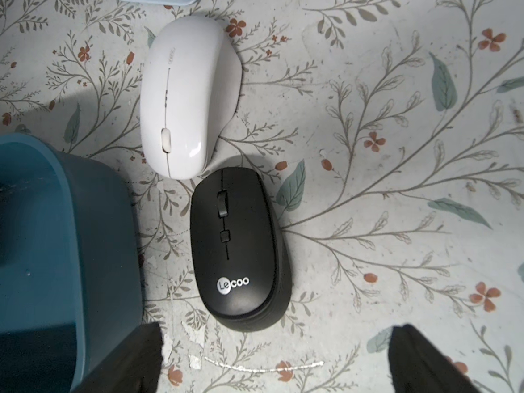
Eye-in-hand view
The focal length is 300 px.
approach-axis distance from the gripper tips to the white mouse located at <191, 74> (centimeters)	14.0
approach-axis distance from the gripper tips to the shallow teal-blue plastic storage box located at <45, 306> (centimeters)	10.9
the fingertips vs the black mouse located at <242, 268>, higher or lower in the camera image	lower
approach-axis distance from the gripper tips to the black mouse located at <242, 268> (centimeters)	7.2
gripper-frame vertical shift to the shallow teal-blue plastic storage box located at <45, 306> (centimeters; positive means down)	11.6
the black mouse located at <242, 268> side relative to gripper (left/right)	left
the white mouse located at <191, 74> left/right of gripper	left
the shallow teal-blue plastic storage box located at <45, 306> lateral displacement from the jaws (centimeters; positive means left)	19.1
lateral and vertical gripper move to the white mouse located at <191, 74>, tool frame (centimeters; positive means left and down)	[5.9, -5.1]
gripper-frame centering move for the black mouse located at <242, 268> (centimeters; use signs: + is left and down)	[2.2, 4.1]
